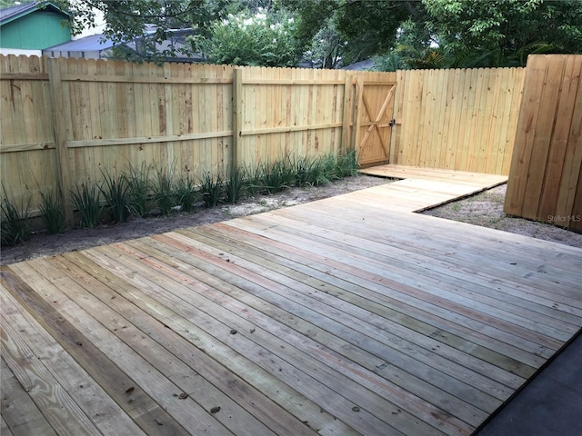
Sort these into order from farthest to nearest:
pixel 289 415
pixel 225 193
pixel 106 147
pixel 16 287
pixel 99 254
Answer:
1. pixel 225 193
2. pixel 106 147
3. pixel 99 254
4. pixel 16 287
5. pixel 289 415

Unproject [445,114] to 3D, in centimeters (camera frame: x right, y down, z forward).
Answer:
(276, -185, 869)

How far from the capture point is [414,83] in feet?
29.3

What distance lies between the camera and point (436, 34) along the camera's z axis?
43.1 ft

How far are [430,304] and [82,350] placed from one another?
2140mm

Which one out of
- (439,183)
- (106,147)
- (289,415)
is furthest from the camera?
(439,183)

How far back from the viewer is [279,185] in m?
6.98

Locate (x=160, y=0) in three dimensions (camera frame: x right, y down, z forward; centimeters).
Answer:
(-156, -260, 579)

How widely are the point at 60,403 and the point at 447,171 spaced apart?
25.4 ft

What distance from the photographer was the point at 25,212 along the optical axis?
4672 millimetres

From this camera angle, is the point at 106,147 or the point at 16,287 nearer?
the point at 16,287

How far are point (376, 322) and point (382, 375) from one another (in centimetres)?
57

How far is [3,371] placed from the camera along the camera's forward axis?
2352 mm

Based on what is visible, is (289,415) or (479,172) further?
(479,172)

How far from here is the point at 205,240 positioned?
4.54 metres

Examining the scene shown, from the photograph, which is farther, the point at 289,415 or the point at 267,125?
the point at 267,125

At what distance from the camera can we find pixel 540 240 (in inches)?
186

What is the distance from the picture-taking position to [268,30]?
44.9ft

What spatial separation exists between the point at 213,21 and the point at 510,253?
164 inches

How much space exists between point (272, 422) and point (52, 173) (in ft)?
12.8

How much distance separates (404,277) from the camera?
3689 mm

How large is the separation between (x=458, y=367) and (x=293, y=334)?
90cm

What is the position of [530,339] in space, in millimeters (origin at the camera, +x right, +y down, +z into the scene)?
(1379, 699, 2793)
